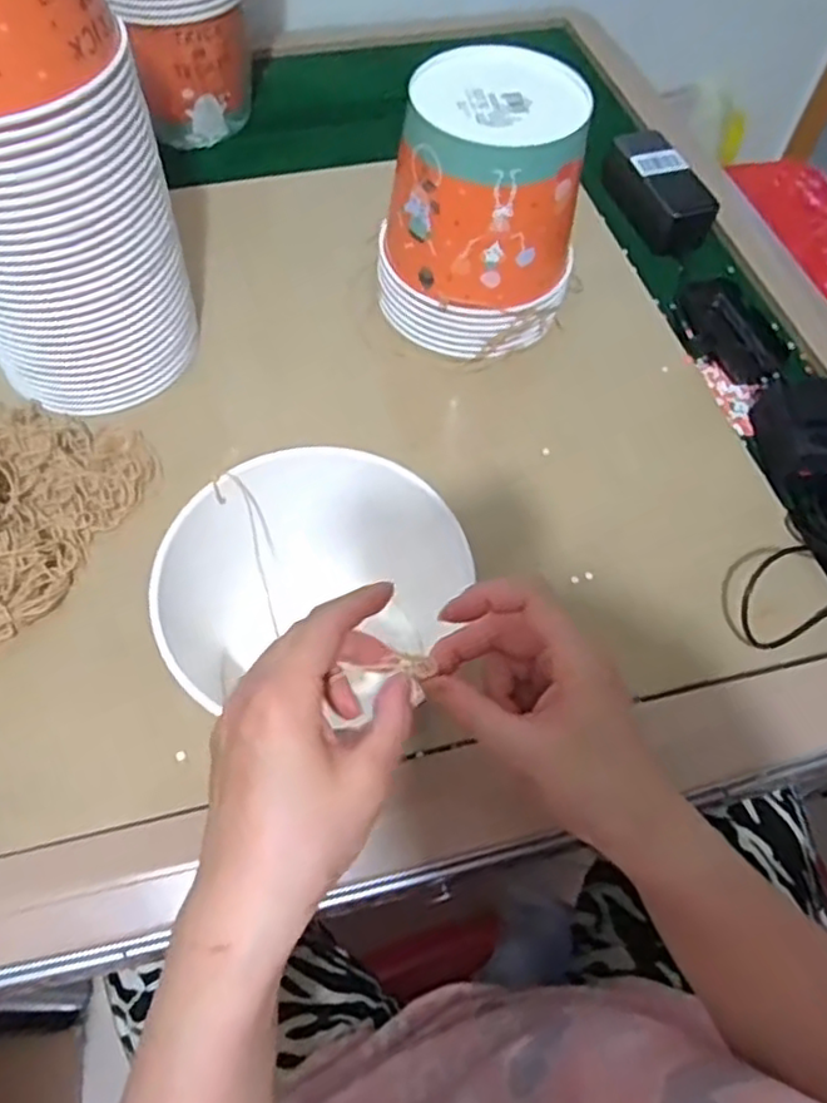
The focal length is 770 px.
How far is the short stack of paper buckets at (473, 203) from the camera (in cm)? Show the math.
Edges: (502, 44), (461, 361)
Physical size ≈ 25.5 cm
Size in pixels = √((502 − 461)² + (361 − 44)²) = 320 px
Distance = focal length × physical size / size in pixels = 770 × 25.5 / 320 = 61.4 cm
